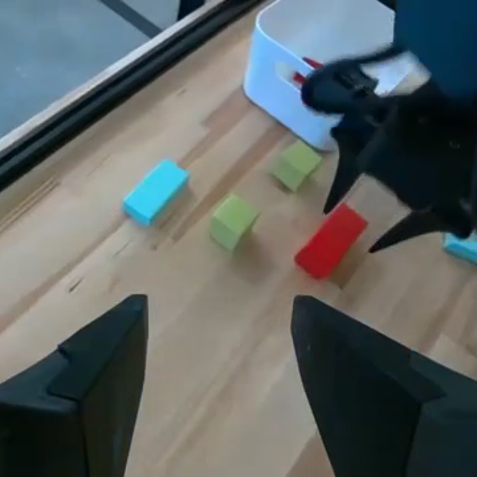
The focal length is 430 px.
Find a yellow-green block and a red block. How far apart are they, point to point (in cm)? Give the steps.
Yellow-green block: pixel (233, 216), depth ≈ 34.8 cm
Red block: pixel (325, 249), depth ≈ 35.2 cm
Offset in the image plane ≈ 8.0 cm
Depth offset = 35.2 - 34.8 = 0.4 cm
Distance = sqrt(offset in the image plane^2 + depth offset^2) = sqrt(8.0^2 + 0.4^2) = 8.0 cm
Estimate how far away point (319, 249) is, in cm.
35.2
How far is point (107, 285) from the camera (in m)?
0.336
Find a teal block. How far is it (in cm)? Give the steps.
Position in the image: (151, 196)
Edges: (142, 179), (168, 202)
Apparent size = sqrt((168 - 142)^2 + (202 - 179)^2) = 35 px
True size ≈ 3.0 cm
Depth = focal length * true size / apparent size = 430 * 3.0 / 35 = 36.9 cm
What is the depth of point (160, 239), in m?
0.360
